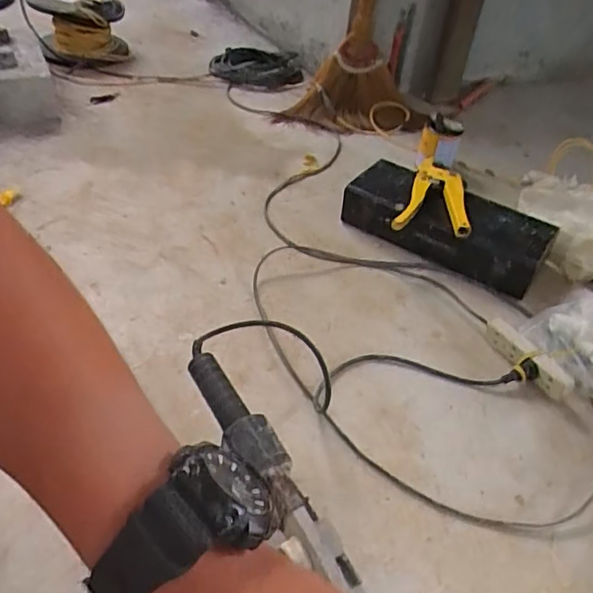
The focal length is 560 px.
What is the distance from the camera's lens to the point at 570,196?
1.041 m

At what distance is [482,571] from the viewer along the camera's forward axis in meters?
0.604

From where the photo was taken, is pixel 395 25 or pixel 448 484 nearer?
pixel 448 484

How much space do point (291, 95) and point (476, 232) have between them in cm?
80.0

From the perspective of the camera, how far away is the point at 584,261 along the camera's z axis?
1.008 metres

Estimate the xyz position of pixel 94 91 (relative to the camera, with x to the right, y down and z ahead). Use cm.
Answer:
(-53.4, -54.2, 147.3)

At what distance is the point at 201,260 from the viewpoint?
3.147 ft

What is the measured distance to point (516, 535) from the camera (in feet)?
2.101

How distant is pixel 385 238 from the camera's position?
1.064 meters

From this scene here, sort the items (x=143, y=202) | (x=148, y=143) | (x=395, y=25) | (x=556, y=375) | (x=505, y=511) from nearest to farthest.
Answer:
(x=505, y=511) → (x=556, y=375) → (x=143, y=202) → (x=148, y=143) → (x=395, y=25)

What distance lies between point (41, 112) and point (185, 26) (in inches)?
30.35

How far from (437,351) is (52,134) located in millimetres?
988

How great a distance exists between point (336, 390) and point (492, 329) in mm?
270

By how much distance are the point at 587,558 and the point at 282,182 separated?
2.828 ft

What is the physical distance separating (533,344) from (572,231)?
31.9 centimetres

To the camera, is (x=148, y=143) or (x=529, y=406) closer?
(x=529, y=406)

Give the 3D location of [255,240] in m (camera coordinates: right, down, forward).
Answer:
(-0.076, -0.104, 1.025)

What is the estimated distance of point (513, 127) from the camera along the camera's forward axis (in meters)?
1.550

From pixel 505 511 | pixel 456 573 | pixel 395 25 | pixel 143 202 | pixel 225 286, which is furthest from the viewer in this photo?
pixel 395 25

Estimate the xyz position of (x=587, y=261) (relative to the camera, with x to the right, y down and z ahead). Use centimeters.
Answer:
(52.5, -6.4, 100.5)

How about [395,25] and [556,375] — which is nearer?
[556,375]

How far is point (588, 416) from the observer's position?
30.46 inches

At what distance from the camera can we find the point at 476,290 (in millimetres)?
955
